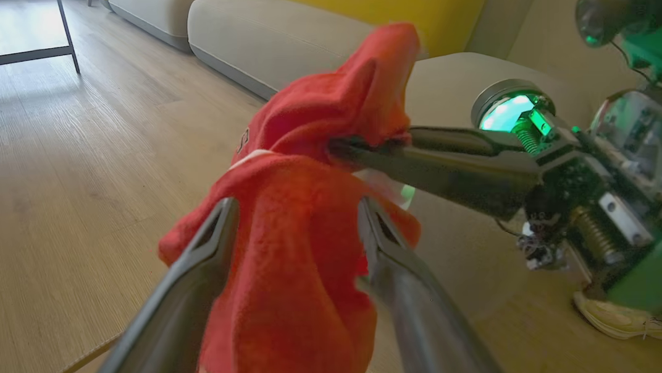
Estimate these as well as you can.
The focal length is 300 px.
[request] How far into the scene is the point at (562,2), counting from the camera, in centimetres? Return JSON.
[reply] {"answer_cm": 142.6}
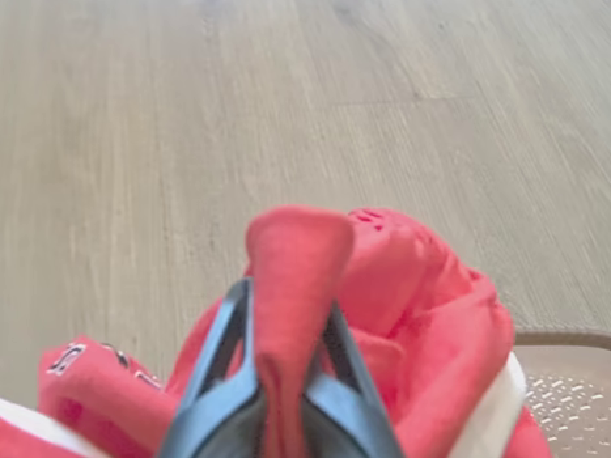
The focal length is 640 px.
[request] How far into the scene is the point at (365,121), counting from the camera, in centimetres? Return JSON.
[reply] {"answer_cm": 68.7}
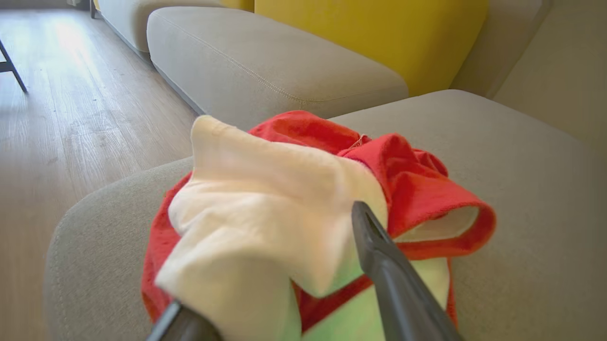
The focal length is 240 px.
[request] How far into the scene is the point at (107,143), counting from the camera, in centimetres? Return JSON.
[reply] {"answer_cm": 78.2}
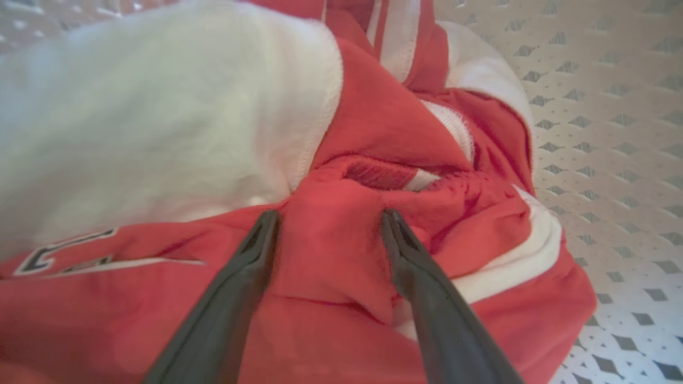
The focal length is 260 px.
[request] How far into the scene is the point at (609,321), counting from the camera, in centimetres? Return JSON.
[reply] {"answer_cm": 10.9}
